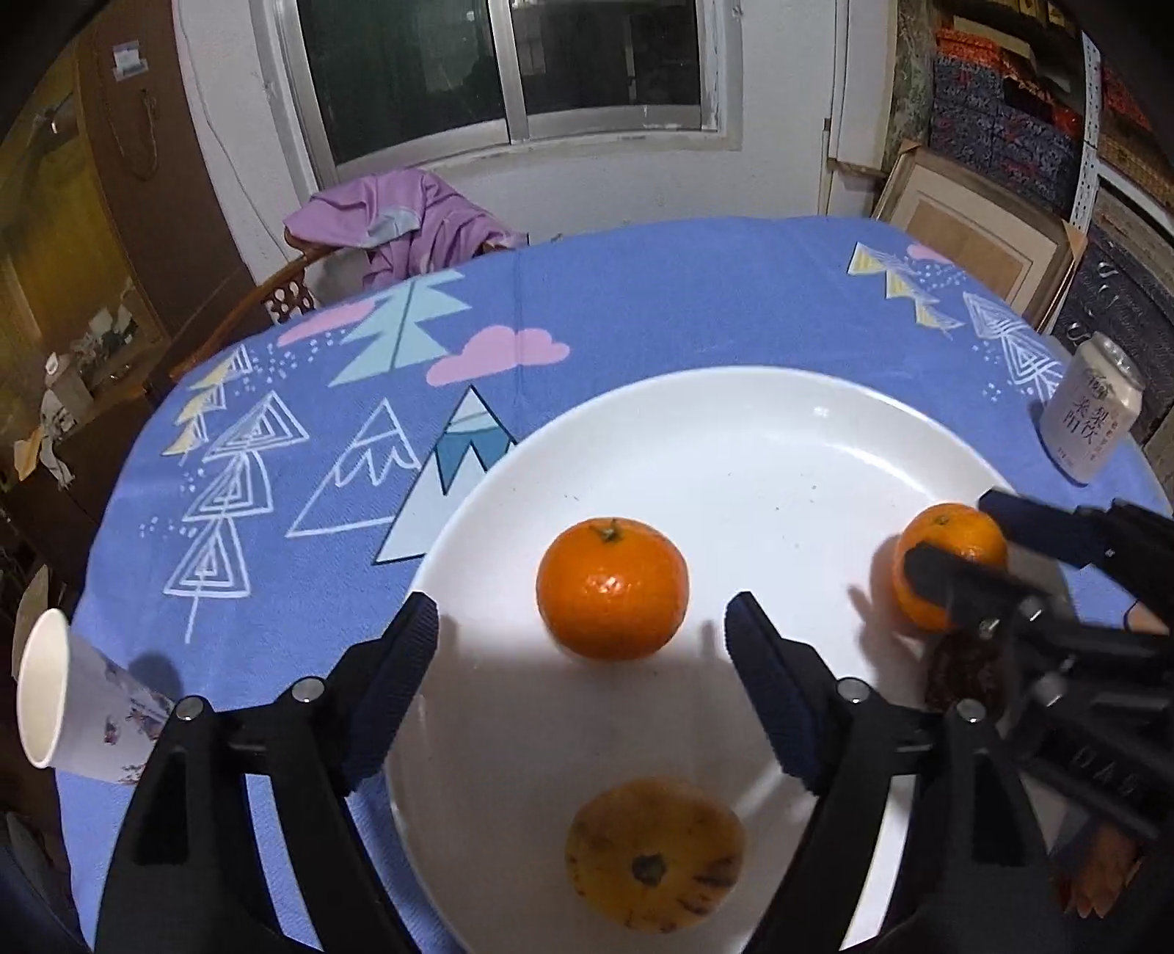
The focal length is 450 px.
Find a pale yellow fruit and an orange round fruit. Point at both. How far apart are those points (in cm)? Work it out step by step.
Pale yellow fruit: pixel (654, 853), depth ≈ 7.7 cm
Orange round fruit: pixel (613, 581), depth ≈ 11.9 cm
Difference in the image plane ≈ 5.9 cm
Depth difference = 11.9 - 7.7 = 4.2 cm
Straight-line distance = √(difference in the image plane² + depth difference²) = √(5.9² + 4.2²) = 7.2 cm
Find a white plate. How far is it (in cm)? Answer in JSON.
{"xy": [780, 481], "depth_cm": 18.0}
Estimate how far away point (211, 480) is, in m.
0.231
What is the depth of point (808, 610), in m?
0.146
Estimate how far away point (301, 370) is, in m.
0.287
